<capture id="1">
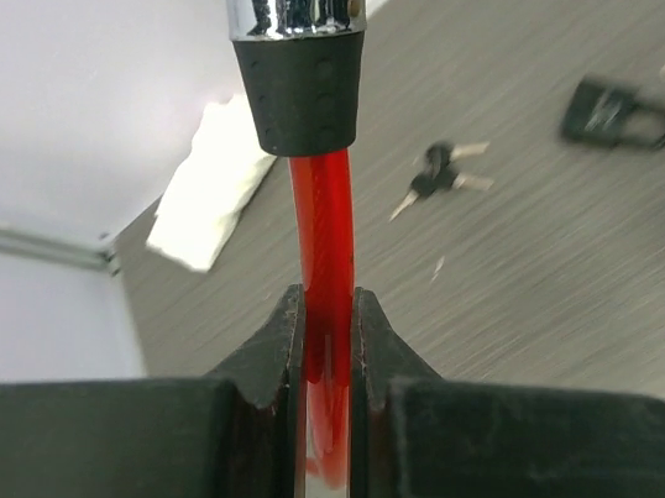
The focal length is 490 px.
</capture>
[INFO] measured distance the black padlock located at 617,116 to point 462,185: 15 cm
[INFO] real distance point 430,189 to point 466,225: 5 cm
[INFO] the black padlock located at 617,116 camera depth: 41 cm
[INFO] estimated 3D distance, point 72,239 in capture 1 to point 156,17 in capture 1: 39 cm
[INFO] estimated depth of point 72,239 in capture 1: 75 cm
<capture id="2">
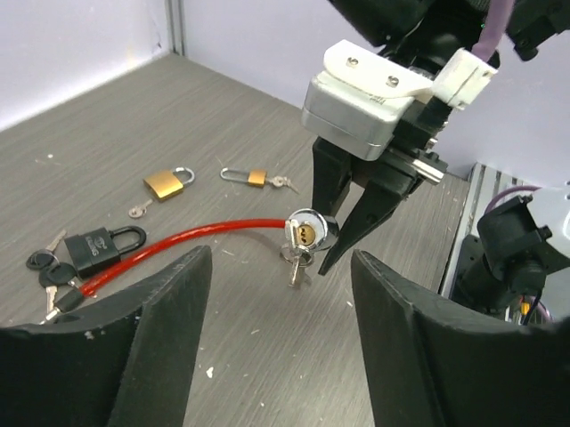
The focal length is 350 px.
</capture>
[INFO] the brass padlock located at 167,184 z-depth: 51 cm
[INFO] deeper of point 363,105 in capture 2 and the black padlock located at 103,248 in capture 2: The black padlock located at 103,248 in capture 2
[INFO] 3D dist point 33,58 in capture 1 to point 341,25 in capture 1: 55 cm
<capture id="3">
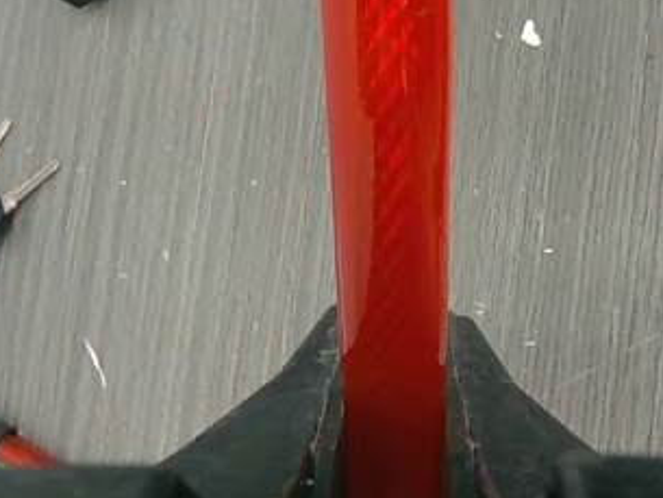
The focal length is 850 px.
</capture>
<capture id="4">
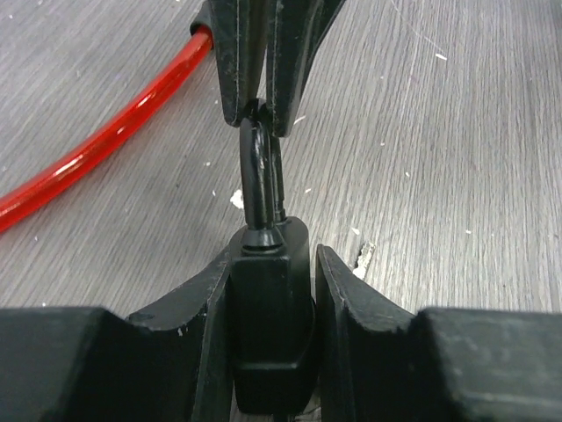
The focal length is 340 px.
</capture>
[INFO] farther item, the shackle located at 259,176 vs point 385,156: Point 385,156
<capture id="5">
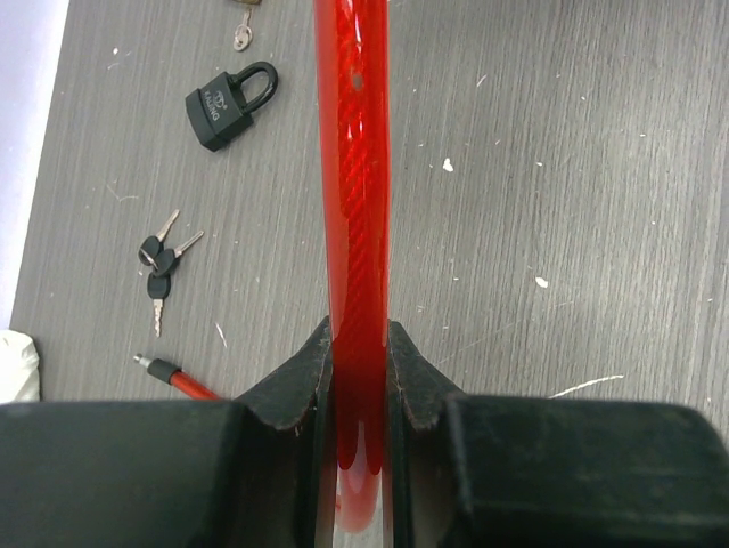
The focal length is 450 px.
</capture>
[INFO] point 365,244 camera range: 8 cm
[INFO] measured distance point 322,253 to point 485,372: 15 cm
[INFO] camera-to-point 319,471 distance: 8 cm
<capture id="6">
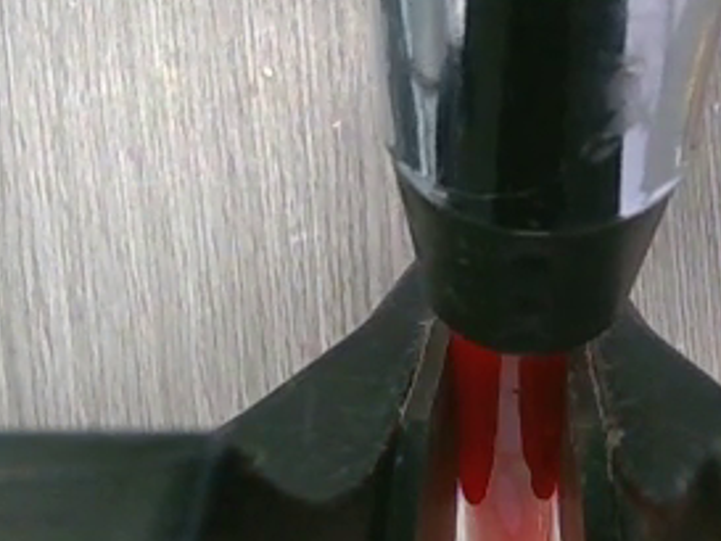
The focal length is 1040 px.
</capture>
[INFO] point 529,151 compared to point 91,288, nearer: Point 529,151
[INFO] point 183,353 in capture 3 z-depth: 38 cm
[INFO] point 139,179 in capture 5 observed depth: 46 cm
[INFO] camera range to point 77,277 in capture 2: 41 cm
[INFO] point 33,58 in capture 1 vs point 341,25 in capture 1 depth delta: 42 cm
